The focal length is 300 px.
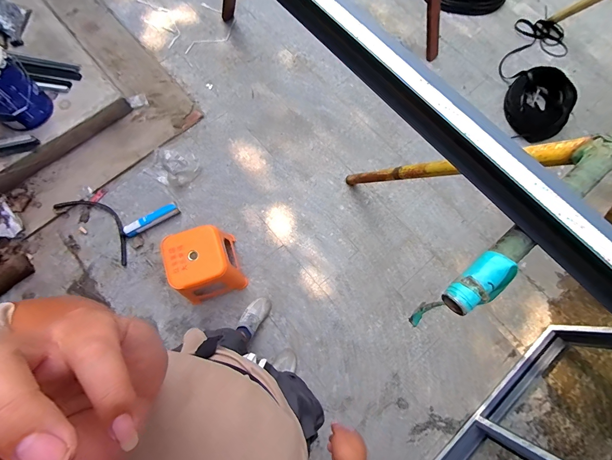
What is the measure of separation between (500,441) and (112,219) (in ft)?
6.993

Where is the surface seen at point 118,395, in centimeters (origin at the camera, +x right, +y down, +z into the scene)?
(-8.9, 7.8, 14.3)

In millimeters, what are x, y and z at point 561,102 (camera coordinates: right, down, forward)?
(1547, -773, 1834)

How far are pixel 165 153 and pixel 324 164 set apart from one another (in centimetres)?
93.3

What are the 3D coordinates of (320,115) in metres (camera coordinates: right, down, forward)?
(0.090, -0.723, 1.910)

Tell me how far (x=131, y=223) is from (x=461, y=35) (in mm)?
2466

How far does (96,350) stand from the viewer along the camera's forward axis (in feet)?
0.472

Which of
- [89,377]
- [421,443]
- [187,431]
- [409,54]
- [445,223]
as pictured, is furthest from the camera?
[409,54]

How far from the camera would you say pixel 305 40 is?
6.690 feet

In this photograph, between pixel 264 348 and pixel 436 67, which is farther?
pixel 436 67

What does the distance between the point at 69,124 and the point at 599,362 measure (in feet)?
10.134

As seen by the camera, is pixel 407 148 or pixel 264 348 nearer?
pixel 264 348

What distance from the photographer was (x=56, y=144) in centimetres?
169.0

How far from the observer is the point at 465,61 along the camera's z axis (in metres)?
2.050

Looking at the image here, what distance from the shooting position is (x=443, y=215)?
5.750ft

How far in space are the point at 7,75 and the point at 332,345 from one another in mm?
2035

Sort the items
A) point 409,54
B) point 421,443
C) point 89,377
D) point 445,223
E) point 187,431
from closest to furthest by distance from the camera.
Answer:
1. point 89,377
2. point 187,431
3. point 421,443
4. point 445,223
5. point 409,54

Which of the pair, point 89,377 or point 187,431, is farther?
point 187,431

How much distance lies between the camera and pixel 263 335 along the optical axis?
4.965 ft

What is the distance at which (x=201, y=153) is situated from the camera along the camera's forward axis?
5.935 ft

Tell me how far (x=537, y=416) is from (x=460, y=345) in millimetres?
468

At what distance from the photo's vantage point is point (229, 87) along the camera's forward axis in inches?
77.16

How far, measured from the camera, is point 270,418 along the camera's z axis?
39.3 cm
